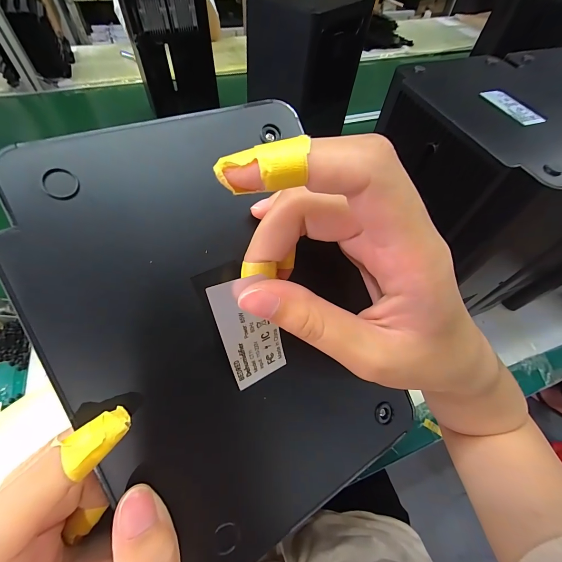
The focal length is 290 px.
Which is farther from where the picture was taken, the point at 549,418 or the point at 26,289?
the point at 549,418

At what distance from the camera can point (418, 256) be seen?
0.294 feet

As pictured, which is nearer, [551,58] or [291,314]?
[291,314]

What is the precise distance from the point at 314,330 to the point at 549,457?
283mm

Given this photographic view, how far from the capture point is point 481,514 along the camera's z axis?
0.240 m

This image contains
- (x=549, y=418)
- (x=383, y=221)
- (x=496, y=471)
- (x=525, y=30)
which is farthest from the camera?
(x=549, y=418)

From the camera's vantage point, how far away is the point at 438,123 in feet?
0.795

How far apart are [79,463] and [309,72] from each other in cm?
56.1

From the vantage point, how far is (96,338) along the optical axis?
0.368ft

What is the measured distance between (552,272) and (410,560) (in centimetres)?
47.1

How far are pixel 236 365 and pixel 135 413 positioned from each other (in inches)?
1.65

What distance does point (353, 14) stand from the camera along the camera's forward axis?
18.16 inches

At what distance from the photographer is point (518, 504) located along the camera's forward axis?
0.703 ft

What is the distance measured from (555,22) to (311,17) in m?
0.545

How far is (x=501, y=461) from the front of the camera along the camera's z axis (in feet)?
0.760

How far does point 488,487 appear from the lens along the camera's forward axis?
9.33 inches

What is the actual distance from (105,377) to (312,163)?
10.8 centimetres

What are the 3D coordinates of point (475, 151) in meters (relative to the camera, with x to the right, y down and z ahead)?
(0.148, -0.099, 0.220)

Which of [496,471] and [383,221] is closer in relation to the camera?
[383,221]

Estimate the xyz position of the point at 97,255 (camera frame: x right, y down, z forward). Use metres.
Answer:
(-0.074, -0.010, 0.116)

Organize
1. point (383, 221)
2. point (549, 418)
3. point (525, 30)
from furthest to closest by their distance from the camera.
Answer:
point (549, 418), point (525, 30), point (383, 221)

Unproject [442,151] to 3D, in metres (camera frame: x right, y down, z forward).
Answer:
(0.138, -0.111, 0.246)

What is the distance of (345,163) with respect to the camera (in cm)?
7.6
